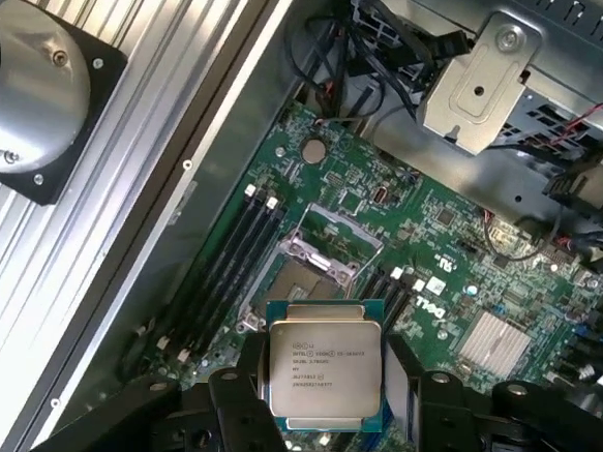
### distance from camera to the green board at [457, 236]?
33.9 cm

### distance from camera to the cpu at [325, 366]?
13.6 cm

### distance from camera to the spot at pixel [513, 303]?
33.8 cm

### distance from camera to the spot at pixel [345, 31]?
32.9 cm

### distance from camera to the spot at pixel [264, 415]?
8.3 cm

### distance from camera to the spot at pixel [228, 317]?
34.7 cm

